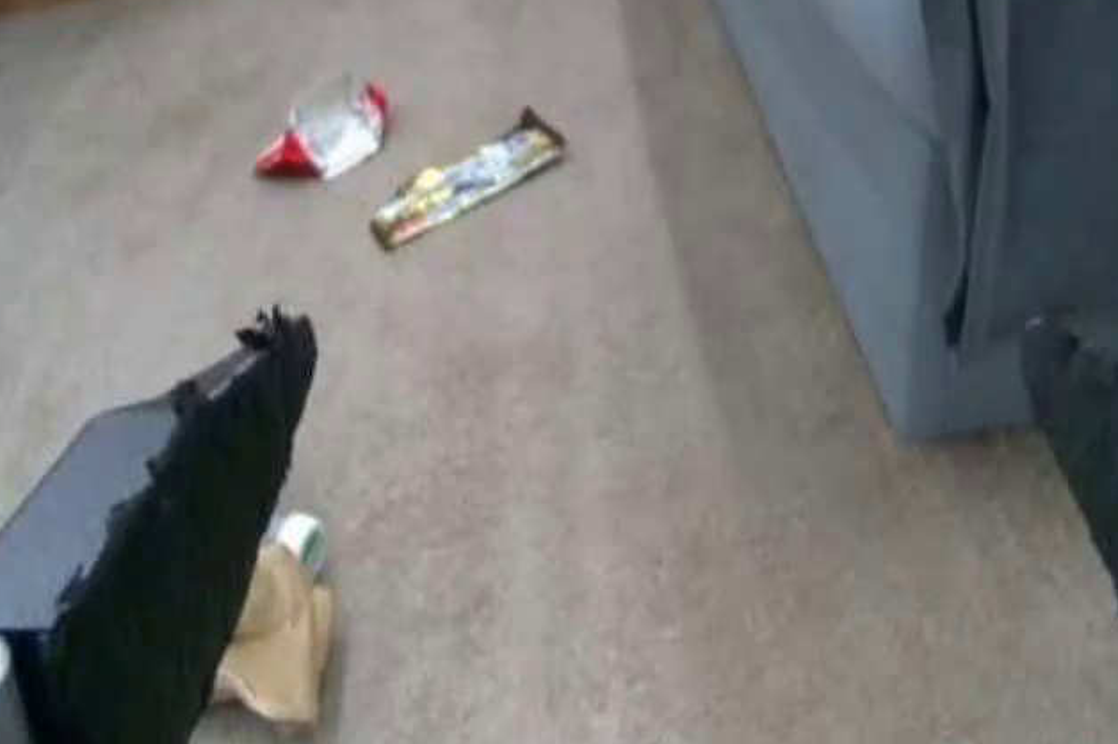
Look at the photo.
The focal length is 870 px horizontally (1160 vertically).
**Question:** Along whichever side is longest, how long is the packet at (323, 130)?
**Answer:** Looks like 15.9 cm.

**Question:** Depth estimate for the packet at (323, 130), please.
**Answer:** Maybe 96.6 cm.

**Question:** what is distance between the paper bag at (275, 636) and the packet at (323, 130)
**Answer:** Approximately 57.6 cm.

